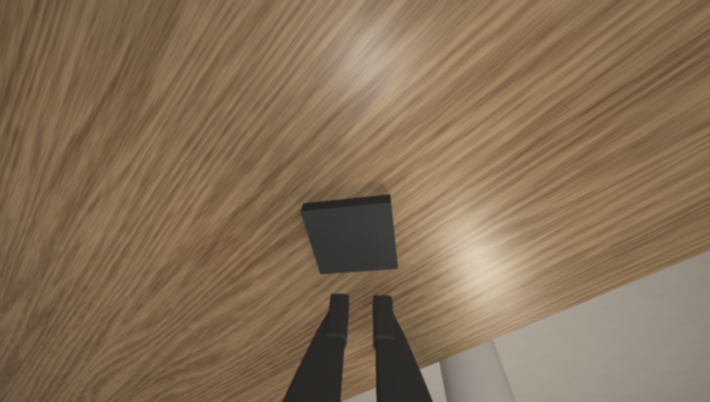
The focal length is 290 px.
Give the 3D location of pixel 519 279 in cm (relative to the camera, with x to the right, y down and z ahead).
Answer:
(12.5, 5.9, 21.7)

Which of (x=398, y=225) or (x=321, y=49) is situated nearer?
(x=321, y=49)

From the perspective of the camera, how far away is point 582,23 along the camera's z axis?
12.8 cm

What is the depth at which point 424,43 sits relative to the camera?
13.6cm

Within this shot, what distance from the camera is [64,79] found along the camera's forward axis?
0.504 feet

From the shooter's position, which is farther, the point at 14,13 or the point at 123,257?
the point at 123,257

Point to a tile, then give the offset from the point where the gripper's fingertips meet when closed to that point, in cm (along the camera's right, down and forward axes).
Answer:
(352,234), offset (-0.4, -1.5, 8.3)

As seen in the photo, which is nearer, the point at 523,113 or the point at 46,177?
the point at 523,113

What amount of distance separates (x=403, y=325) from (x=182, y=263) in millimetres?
193

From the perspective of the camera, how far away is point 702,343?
129.7 centimetres

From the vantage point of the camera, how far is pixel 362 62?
5.56 inches

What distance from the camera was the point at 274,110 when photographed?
15.7cm

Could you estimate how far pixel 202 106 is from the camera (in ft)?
0.518

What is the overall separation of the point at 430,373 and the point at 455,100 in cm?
176.2

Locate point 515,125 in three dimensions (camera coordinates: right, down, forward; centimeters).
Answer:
(8.6, -4.1, 15.4)

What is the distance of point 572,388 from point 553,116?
2.080 metres

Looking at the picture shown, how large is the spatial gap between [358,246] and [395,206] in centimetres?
3.7

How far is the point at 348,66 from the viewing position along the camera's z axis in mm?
143
